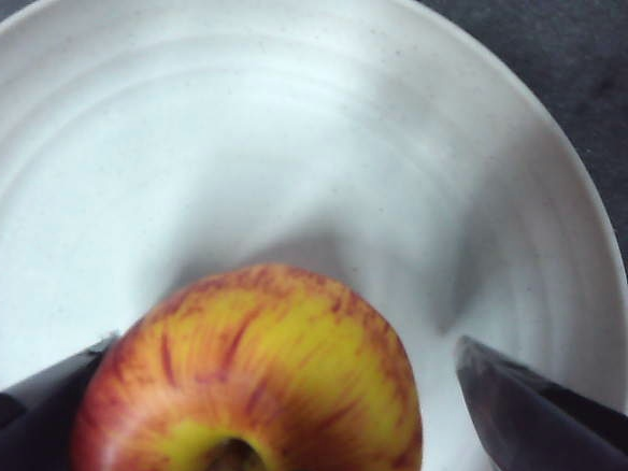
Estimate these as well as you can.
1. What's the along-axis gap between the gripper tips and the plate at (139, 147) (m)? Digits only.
0.023
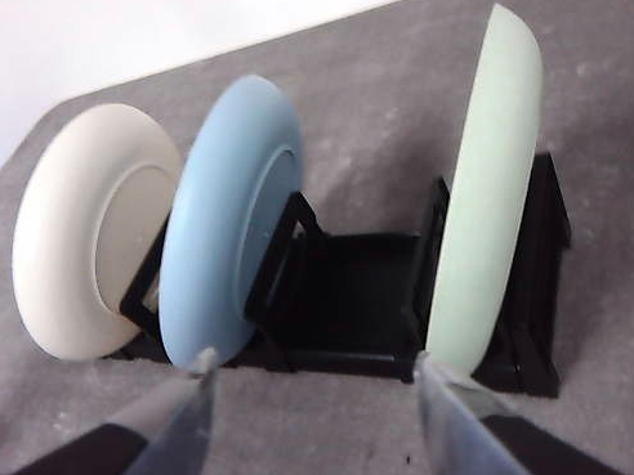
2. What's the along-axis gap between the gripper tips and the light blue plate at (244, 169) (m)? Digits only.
0.194
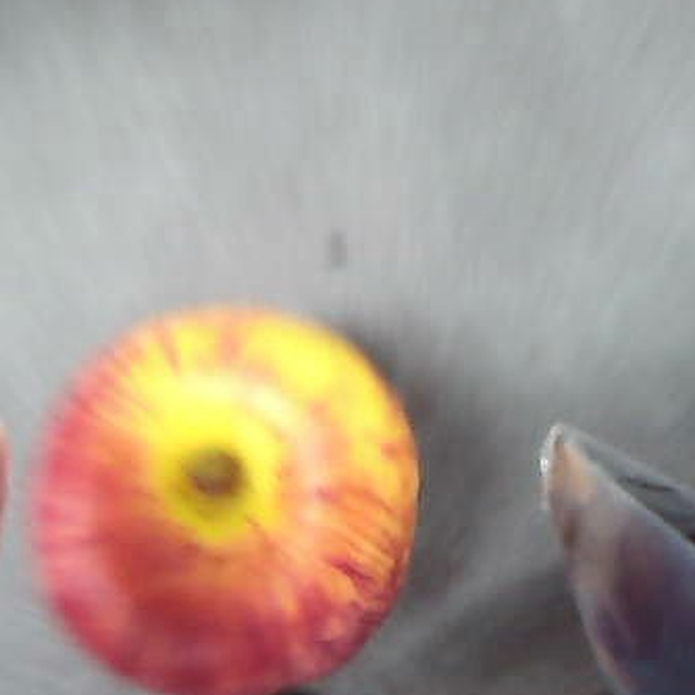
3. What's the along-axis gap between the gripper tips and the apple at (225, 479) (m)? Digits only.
0.017
